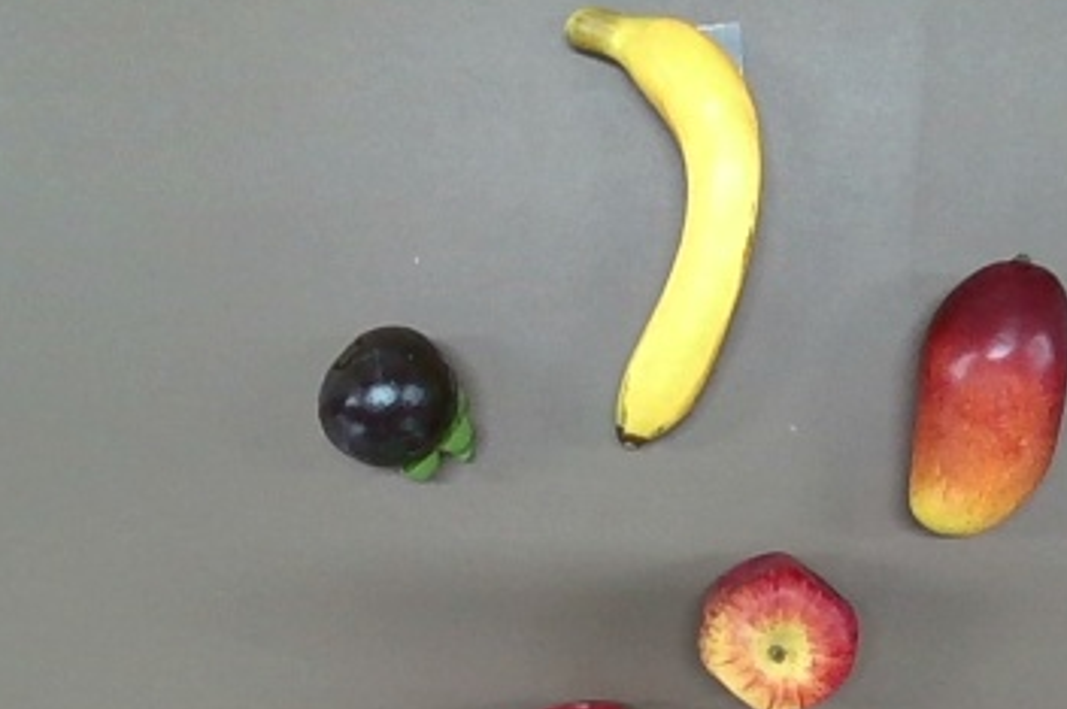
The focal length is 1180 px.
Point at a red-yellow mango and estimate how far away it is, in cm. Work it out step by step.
Location: (995, 398)
Edges: (978, 535), (1003, 260)
Apparent span = √((1003 − 978)² + (535 − 260)²) = 276 px
Actual span ≈ 11.7 cm
Distance from the camera = focal length × actual span / apparent span = 1180 × 11.7 / 276 = 50.0 cm
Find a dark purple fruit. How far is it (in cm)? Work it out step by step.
Location: (395, 398)
Edges: (358, 461), (422, 334)
Apparent span = √((422 − 358)² + (461 − 334)²) = 142 px
Actual span ≈ 6.2 cm
Distance from the camera = focal length × actual span / apparent span = 1180 × 6.2 / 142 = 51.5 cm
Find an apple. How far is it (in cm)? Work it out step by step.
Location: (783, 631)
Edges: (717, 584), (838, 690)
Apparent span = √((838 − 717)² + (690 − 584)²) = 161 px
Actual span ≈ 6.9 cm
Distance from the camera = focal length × actual span / apparent span = 1180 × 6.9 / 161 = 50.6 cm
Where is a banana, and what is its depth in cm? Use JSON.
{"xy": [698, 219], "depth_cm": 50.3}
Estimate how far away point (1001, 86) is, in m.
0.519
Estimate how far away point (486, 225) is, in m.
0.540
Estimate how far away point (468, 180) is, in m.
0.537
